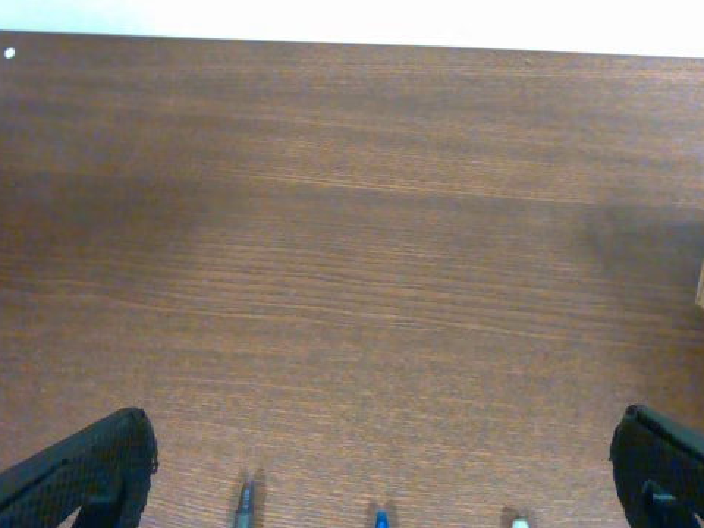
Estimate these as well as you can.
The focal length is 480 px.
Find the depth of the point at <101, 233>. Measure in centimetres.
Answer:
I'd say 37.4 cm.
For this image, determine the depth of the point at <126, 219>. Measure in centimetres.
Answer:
Somewhere near 37.6 cm.
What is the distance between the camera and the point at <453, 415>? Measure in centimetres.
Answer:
Depth: 29.3 cm.
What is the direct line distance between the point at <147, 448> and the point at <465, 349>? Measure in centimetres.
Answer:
The distance is about 24.0 cm.
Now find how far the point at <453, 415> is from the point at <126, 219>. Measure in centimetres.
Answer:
~28.0 cm
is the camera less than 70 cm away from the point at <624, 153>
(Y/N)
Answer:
Y
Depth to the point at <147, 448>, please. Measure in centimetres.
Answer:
The depth is 9.7 cm.
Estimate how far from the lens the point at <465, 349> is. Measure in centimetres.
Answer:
That's 30.8 cm.
